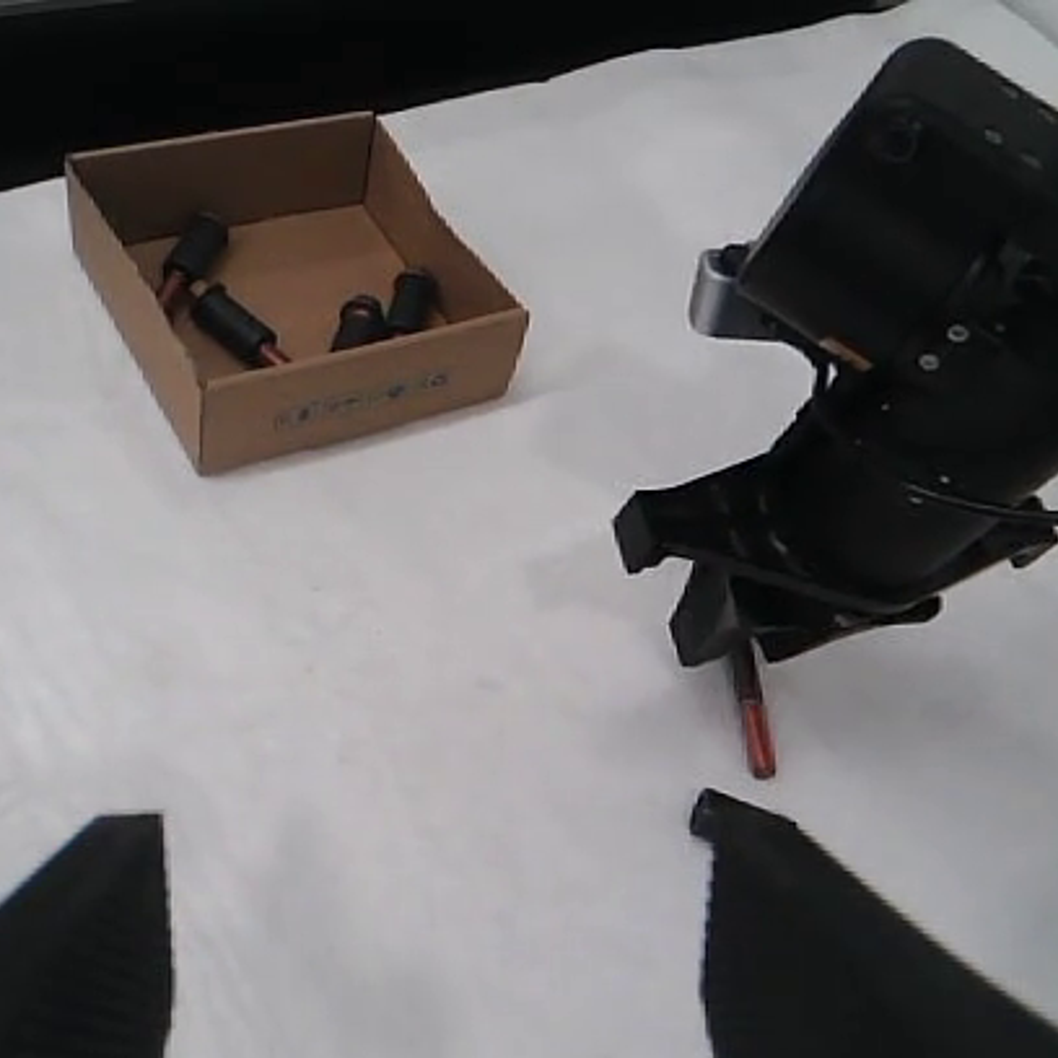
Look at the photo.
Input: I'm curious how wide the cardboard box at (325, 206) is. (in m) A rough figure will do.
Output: 0.16 m
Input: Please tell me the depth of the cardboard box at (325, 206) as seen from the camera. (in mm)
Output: 632 mm
